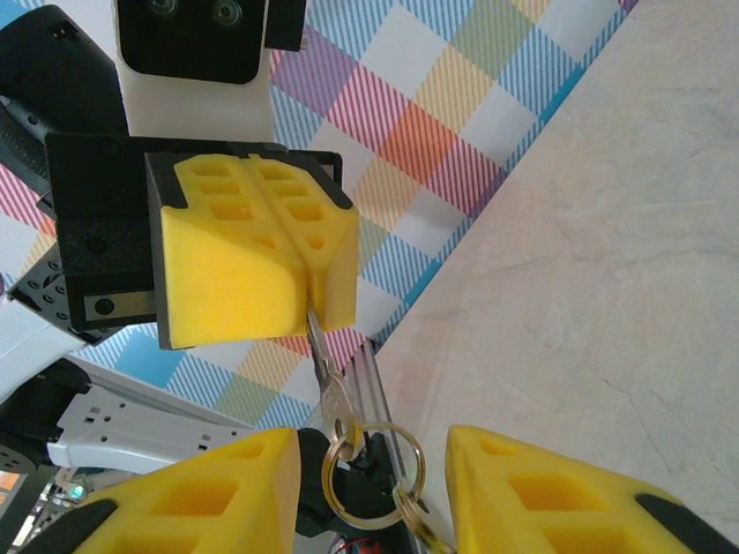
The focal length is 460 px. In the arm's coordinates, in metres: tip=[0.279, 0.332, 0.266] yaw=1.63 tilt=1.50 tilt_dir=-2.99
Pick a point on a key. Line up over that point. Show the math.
Key: at (337, 410)
Spot straight below the gripper: (371, 449)
Error right in the image ≈ 0.002 m
Error up in the image ≈ 0.004 m
Image right, in the arm's axes = (cos(yaw), sin(yaw)) = (cos(1.63), sin(1.63)) = (-0.059, 0.998)
Image up, in the arm's axes = (-sin(yaw), cos(yaw)) = (-0.998, -0.059)
Move = error right × image right + error up × image up = 0.002 × (-0.059, 0.998) + 0.004 × (-0.998, -0.059) = (-0.004, 0.002) m
Target = tip + move = (0.279, 0.332) + (-0.004, 0.002) = (0.275, 0.334) m
Distance to move = √((-0.004)² + 0.002²) = 0.004 m
Lined up before the move (within 0.02 m)? 0.004 < 0.02, so yes
